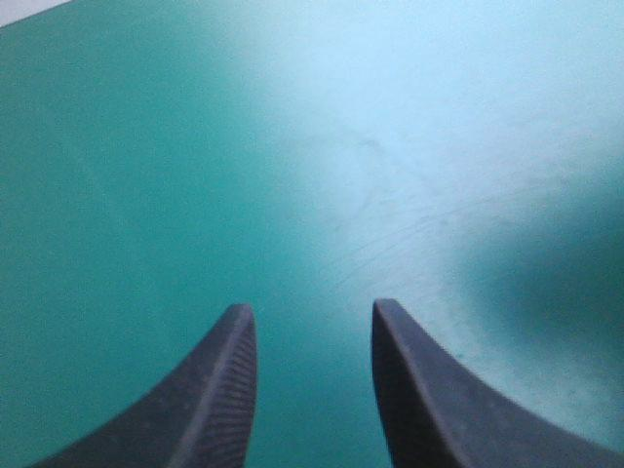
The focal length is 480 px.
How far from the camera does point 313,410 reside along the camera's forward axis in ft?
1.07

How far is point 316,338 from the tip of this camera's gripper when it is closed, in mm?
228

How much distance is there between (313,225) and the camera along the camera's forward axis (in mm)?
365

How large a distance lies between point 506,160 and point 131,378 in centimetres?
31.7

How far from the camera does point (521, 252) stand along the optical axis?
0.34 meters

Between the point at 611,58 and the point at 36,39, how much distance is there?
49.4 cm

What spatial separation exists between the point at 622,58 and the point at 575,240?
5.98 inches

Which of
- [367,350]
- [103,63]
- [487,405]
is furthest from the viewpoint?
[103,63]

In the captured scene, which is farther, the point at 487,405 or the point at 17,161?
the point at 17,161

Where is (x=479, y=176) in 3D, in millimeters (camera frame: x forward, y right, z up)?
(357, 126, 24)

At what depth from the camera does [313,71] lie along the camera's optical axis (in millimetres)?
404

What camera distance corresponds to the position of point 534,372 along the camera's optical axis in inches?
12.34

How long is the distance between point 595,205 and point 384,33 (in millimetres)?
209

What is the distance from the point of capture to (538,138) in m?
0.36

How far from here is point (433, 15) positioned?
405 millimetres

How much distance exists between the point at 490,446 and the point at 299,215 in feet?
1.02

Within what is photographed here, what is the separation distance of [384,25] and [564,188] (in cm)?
19.3

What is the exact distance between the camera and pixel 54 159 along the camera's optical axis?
1.359 feet

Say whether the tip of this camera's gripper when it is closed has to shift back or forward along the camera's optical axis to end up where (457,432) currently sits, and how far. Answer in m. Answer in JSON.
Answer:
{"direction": "back", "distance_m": 0.055}

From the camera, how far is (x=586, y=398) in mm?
305

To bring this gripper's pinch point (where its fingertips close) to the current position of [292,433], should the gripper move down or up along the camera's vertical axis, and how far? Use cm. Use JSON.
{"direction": "down", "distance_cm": 11.8}

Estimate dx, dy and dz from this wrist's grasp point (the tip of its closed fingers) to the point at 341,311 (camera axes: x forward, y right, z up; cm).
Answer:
(22.3, 2.2, -4.1)

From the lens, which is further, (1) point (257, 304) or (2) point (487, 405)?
(1) point (257, 304)

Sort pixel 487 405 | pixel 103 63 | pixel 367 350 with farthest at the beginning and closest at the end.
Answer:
pixel 103 63 → pixel 367 350 → pixel 487 405

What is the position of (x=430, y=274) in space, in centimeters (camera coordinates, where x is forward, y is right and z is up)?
(34.2, 8.7, -4.6)

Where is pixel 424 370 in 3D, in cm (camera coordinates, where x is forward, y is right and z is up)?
(8.3, 2.0, -2.7)
